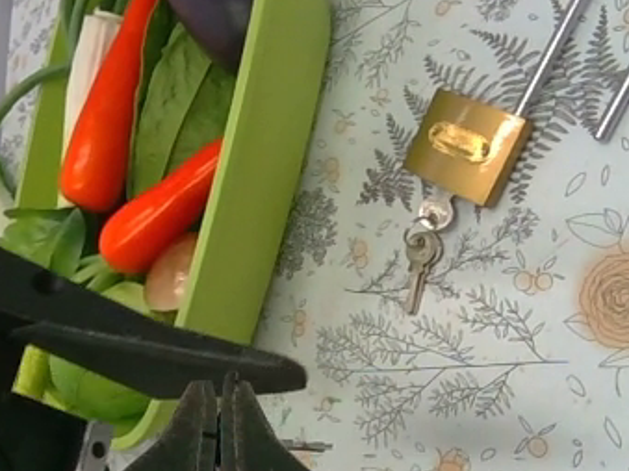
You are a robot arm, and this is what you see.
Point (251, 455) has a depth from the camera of 98 millimetres.
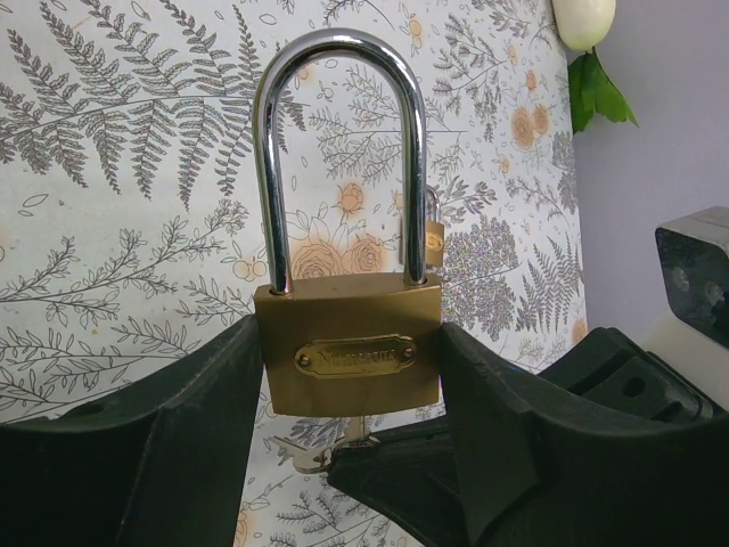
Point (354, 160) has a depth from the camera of 282 millimetres.
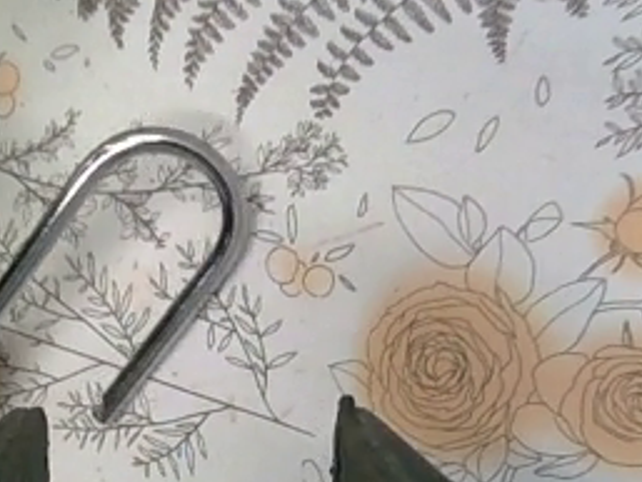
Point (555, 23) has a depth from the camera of 232 millimetres.
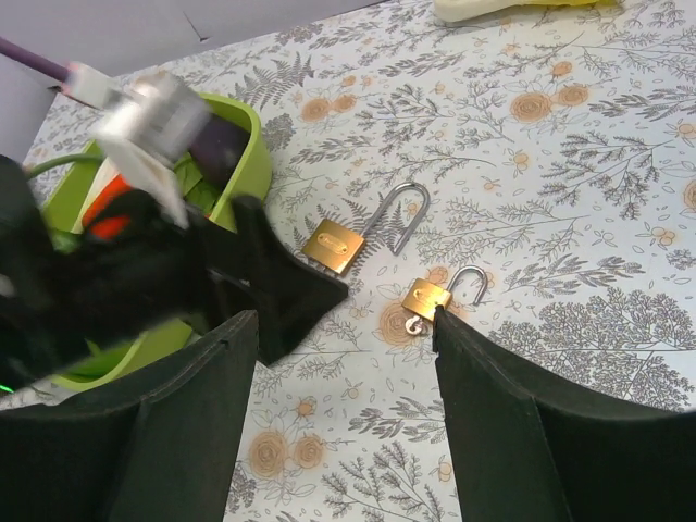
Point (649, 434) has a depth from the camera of 44 millimetres.
